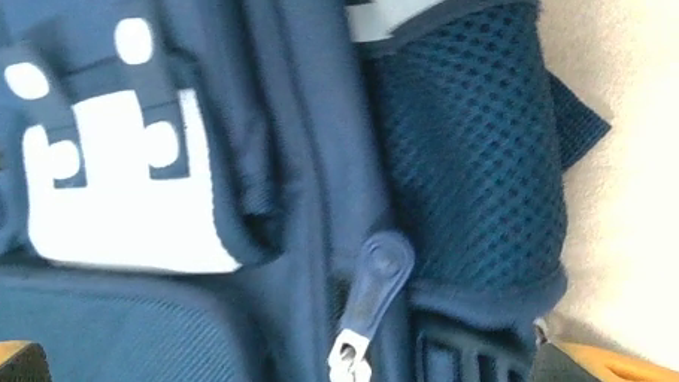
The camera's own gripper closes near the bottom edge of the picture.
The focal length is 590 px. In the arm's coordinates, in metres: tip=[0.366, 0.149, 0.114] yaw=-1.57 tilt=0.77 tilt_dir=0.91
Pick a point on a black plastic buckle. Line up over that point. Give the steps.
Black plastic buckle: at (491, 363)
Where the gripper would land: (441, 293)
Gap right in the image ~ 0.011 m
Gap up in the image ~ -0.016 m
Image right, in the arm's axes = (cos(yaw), sin(yaw)) = (cos(-1.57), sin(-1.57)) = (0.001, -1.000)
Image up, in the arm's axes = (-sin(yaw), cos(yaw)) = (1.000, 0.001)
Move = gap right * image right + gap up * image up = 0.011 * (0.001, -1.000) + (-0.016) * (1.000, 0.001) = (-0.016, -0.011) m
New position = tip + move = (0.366, 0.149) + (-0.016, -0.011) = (0.350, 0.138) m
Distance to move = sqrt((-0.016)**2 + (-0.011)**2) = 0.019 m
Lined up already (within 0.02 m)? 0.019 < 0.02, so yes
